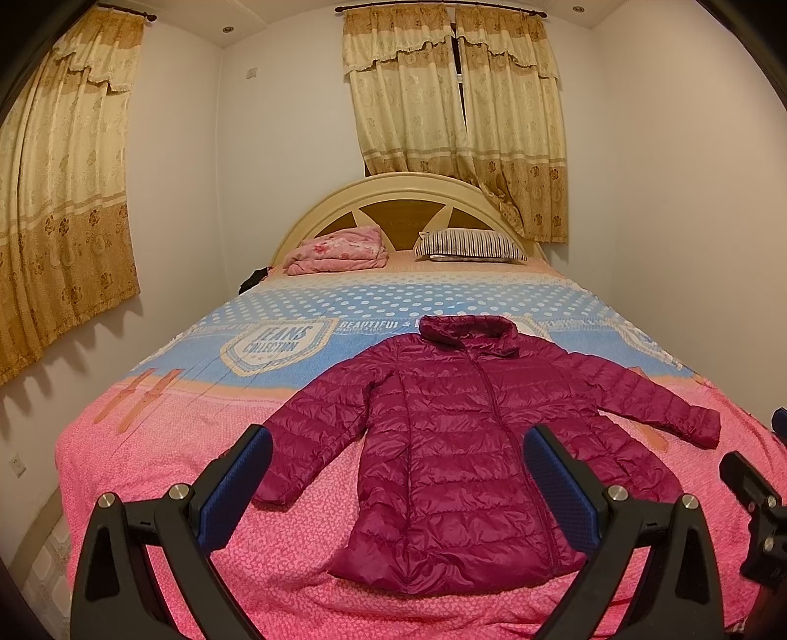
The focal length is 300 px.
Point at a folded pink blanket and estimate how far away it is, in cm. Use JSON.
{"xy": [340, 249], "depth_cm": 157.8}
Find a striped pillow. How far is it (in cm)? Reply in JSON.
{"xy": [468, 245], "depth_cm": 162.7}
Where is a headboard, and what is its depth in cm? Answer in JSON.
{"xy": [394, 197], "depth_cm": 182.6}
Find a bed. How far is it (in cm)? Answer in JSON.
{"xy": [148, 443], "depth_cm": 39.0}
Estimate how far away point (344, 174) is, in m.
1.817
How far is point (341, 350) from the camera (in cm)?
72.9
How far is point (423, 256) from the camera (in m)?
1.776
